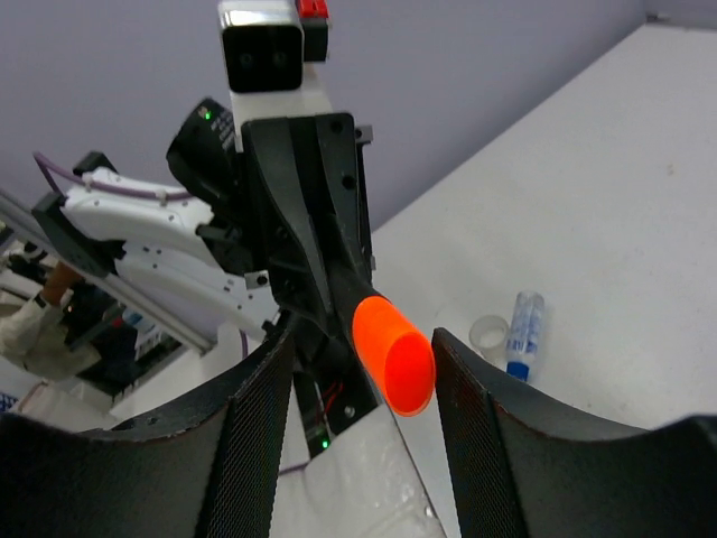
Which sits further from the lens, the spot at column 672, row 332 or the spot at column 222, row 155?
The spot at column 672, row 332
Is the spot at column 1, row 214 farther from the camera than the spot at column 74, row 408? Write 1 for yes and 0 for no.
0
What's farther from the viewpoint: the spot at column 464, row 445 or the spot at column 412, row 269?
The spot at column 412, row 269
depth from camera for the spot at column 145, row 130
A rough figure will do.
62 cm
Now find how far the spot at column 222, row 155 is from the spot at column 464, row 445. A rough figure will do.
26 cm
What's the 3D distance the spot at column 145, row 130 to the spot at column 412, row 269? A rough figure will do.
44 cm
